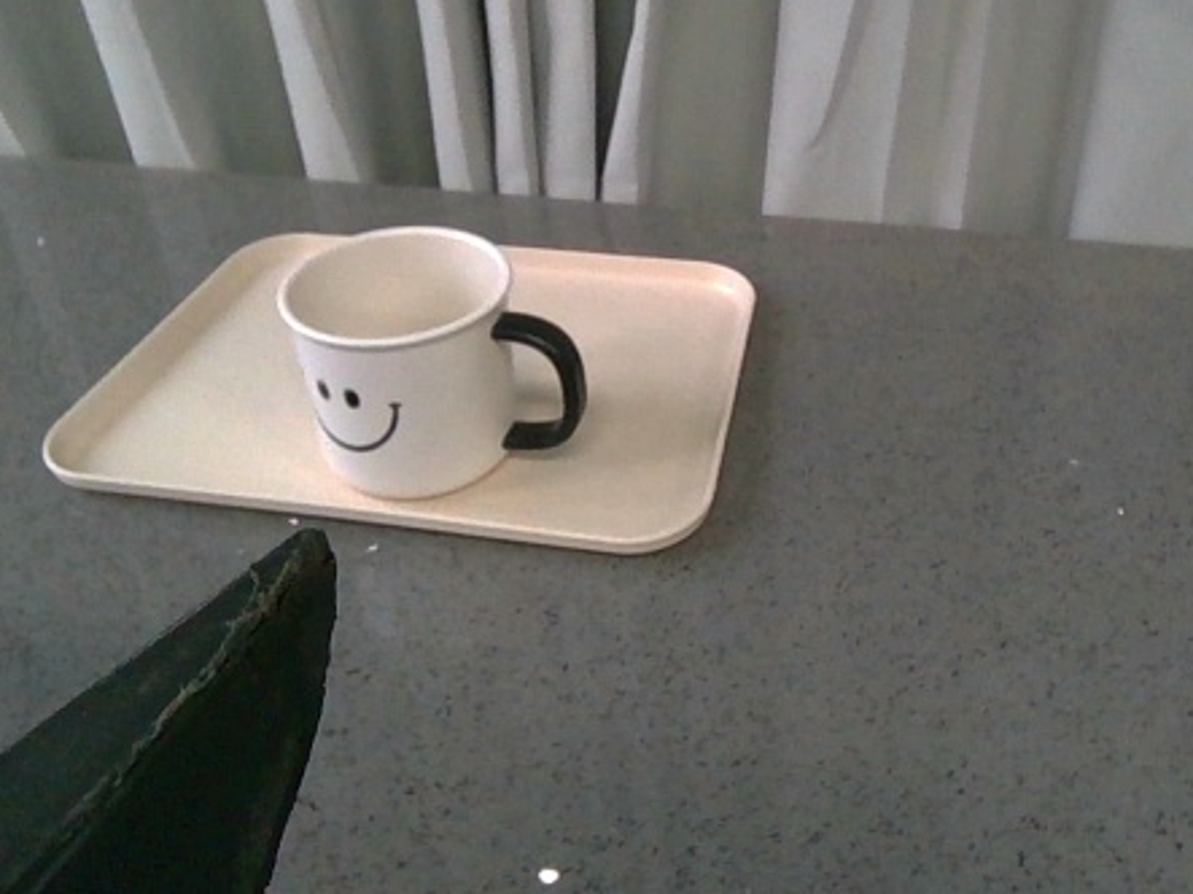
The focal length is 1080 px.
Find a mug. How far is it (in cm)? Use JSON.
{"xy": [397, 359], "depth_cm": 41.0}
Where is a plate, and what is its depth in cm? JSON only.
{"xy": [636, 397], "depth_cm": 52.3}
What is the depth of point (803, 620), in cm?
40.4
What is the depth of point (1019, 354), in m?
0.56
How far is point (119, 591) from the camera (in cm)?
42.0
